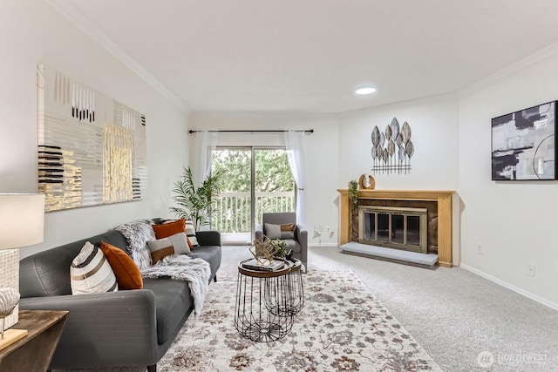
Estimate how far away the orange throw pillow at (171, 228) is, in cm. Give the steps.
Endpoints: (154, 232), (185, 225)
Physical size ≈ 34.1 cm
Size in the image = √((185 − 154)² + (232 − 225)²) = 32 px
Focal length ≈ 310 px
Distance from the camera = focal length × physical size / size in the image = 310 × 34.1 / 32 = 330.3 cm
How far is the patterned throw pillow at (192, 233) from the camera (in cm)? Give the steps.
Endpoints: (187, 220), (194, 246)
Physical size ≈ 32.0 cm
Size in the image = √((194 − 187)² + (246 − 220)²) = 27 px
Distance from the camera = focal length × physical size / size in the image = 310 × 32.0 / 27 = 367.4 cm
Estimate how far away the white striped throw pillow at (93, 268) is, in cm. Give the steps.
Endpoints: (89, 241), (89, 294)
Physical size ≈ 31.9 cm
Size in the image = 294 − 241 = 53 px
Distance from the camera = focal length × physical size / size in the image = 310 × 31.9 / 53 = 186.6 cm
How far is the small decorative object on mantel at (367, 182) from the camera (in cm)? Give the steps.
Endpoints: (358, 181), (375, 181)
Physical size ≈ 29.7 cm
Size in the image = 375 − 358 = 17 px
Distance from the camera = focal length × physical size / size in the image = 310 × 29.7 / 17 = 541.6 cm
